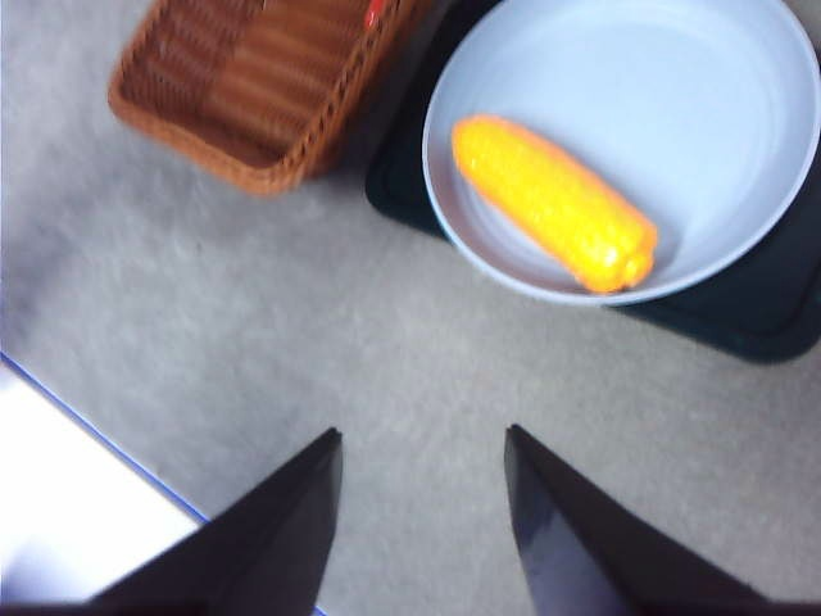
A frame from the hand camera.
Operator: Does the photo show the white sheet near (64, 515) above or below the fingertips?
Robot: Below.
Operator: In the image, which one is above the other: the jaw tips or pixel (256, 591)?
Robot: The jaw tips.
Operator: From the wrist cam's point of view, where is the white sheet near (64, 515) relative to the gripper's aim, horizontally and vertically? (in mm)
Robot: Left: 249mm, then down: 211mm.
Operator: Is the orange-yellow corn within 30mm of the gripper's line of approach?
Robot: No.
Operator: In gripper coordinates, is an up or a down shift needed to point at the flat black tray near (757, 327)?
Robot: Down.
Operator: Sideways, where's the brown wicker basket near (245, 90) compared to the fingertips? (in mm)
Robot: Left: 130mm.
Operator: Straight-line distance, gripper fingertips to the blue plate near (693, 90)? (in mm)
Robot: Roughly 283mm.
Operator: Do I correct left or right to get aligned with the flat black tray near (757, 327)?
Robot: Right.
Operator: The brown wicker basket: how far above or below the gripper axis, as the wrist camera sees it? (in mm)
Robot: Up: 66mm.
